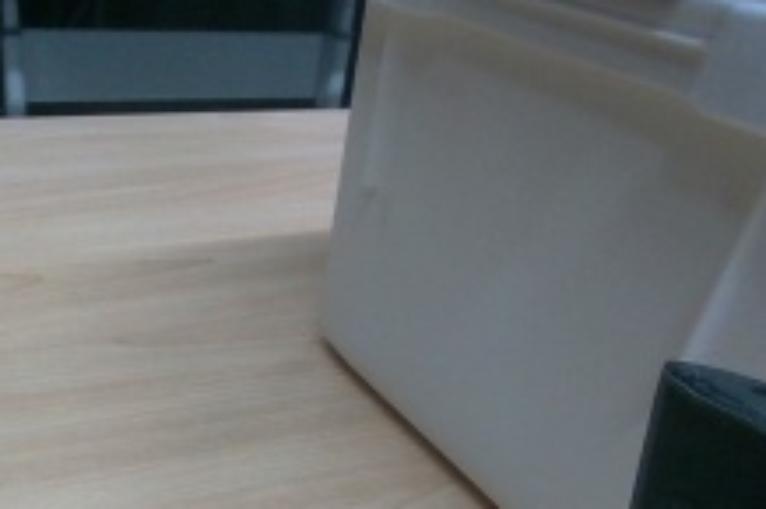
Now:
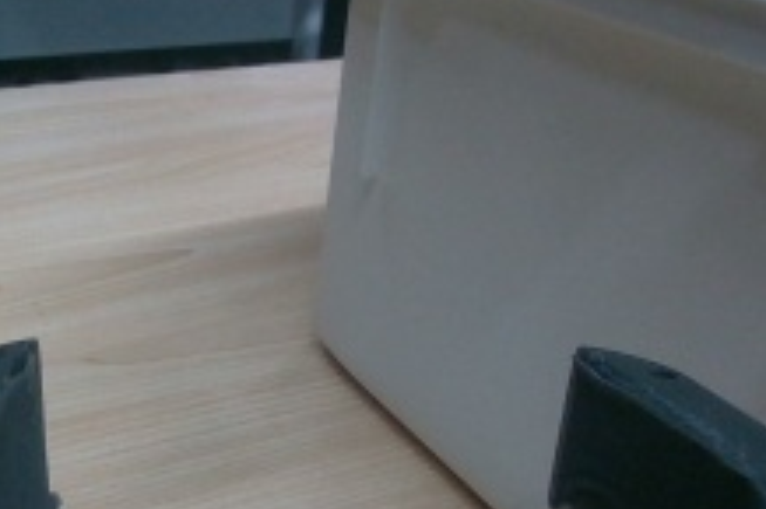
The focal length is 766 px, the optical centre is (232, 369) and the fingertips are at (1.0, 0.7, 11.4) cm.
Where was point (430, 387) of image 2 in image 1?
[416, 370]
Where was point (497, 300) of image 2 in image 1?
[474, 290]
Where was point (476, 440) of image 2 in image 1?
[454, 415]
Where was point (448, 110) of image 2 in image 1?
[435, 128]
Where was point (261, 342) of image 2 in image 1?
[271, 336]
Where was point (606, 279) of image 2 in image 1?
[559, 268]
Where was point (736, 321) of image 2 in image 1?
[651, 296]
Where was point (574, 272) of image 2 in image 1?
[535, 263]
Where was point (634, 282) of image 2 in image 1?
[579, 269]
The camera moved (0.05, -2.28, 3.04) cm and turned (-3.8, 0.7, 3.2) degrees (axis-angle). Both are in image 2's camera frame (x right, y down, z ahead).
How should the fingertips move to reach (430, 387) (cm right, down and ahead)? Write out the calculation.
Same point in image 1: (416, 370)
Lens distortion: small
Corrected for the turn = (416, 370) rotated by (3.8, -0.7, -3.2) degrees = (405, 309)
Disparity in y = 309 - 387 = -78 px
Pixels from centre = 309 - 369 = -60 px
Depth = (focal length × move down - pixels from centre × move ahead) / disparity = (766 × (-2.28) - (-60) × 3.04) / (-78) = (-1746.48 - (-182.4)) / (-78) = -1564.08 / (-78) = 20.1 cm
Right of the camera = (x - centre x) × depth / focal length = (430 - 232) × 20.1 / 766 = 5.2 cm
Down from the camera = (y - centre y) × depth / focal length = (387 - 369) × 20.1 / 766 = 0.5 cm
Offset = (right, down, depth) - fingertips = (5.2, 0.5, 20.1) - (1.0, 0.7, 11.4) = (4.2, -0.2, 8.7) cm
If I closed now, would that point be between the fingertips? no
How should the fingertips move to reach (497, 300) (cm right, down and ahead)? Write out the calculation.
Same point in image 1: (474, 290)
Lens distortion: small
Corrected for the turn = (474, 290) rotated by (3.8, -0.7, -3.2) degrees = (460, 225)
Disparity in y = 225 - 300 = -75 px
Pixels from centre = 225 - 369 = -144 px
Depth = (focal length × move down - pixels from centre × move ahead) / disparity = (766 × (-2.28) - (-144) × 3.04) / (-75) = (-1746.48 - (-437.76)) / (-75) = -1308.72 / (-75) = 17.4 cm
Right of the camera = (x - centre x) × depth / focal length = (497 - 232) × 17.4 / 766 = 6.0 cm
Down from the camera = (y - centre y) × depth / focal length = (300 - 369) × 17.4 / 766 = -1.6 cm
Offset = (right, down, depth) - fingertips = (6.0, -1.6, 17.4) - (1.0, 0.7, 11.4) = (5.0, -2.3, 6.0) cm
If I closed now, would that point be between the fingertips? no
